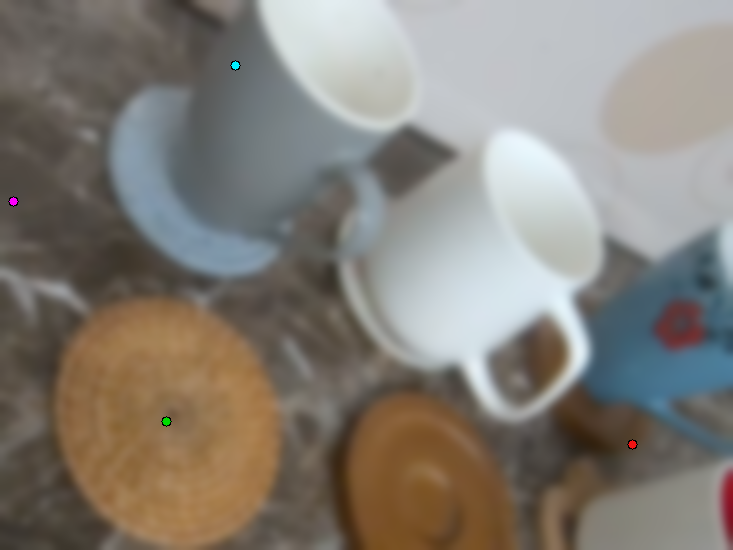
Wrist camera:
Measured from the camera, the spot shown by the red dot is forty-seven centimetres away.
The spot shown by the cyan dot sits twenty-seven centimetres from the camera.
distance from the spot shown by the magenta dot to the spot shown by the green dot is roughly eleven centimetres
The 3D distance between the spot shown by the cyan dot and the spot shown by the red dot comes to thirty-five centimetres.
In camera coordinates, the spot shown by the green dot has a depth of twenty-seven centimetres.
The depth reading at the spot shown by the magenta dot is twenty-seven centimetres.
